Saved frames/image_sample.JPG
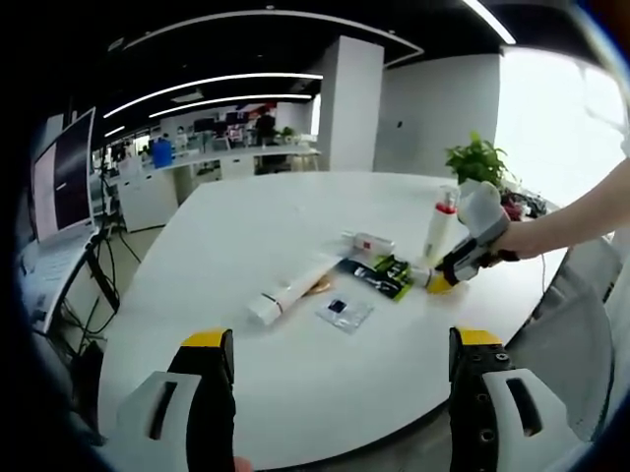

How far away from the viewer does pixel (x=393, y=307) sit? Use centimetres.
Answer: Approximately 30.8 centimetres
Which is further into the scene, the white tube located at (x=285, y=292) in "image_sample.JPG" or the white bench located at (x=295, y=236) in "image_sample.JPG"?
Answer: The white bench
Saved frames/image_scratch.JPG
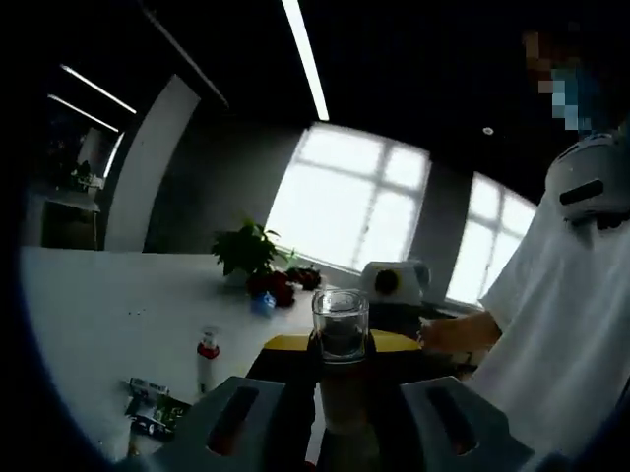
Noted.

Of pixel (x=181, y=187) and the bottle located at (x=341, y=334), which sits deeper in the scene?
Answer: Pixel (x=181, y=187)
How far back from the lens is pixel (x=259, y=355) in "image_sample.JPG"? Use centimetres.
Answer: Approximately 21.8 centimetres
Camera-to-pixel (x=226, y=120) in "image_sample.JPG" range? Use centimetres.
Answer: Approximately 371.2 centimetres
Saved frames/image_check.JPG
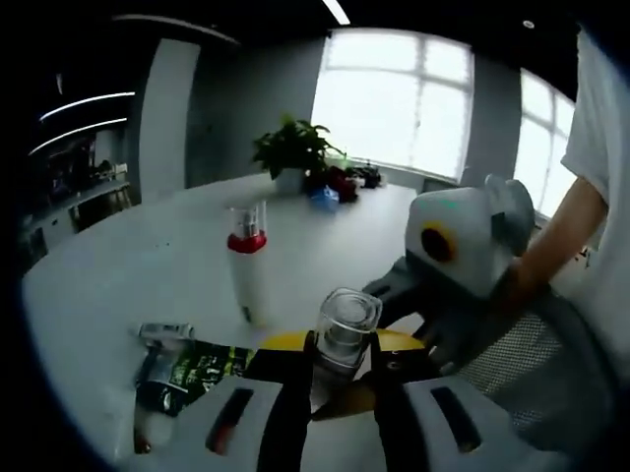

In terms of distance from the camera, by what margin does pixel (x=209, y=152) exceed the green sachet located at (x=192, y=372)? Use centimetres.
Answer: Approximately 224.5 centimetres
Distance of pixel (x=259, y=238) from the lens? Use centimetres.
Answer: Approximately 20.7 centimetres
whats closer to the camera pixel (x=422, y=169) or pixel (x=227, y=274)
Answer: Pixel (x=227, y=274)
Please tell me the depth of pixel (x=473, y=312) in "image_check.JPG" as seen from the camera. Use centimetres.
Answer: Approximately 10.8 centimetres
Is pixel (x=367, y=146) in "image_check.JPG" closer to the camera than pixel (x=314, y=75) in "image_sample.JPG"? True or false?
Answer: True
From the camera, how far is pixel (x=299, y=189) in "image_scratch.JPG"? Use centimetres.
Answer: Approximately 240.7 centimetres
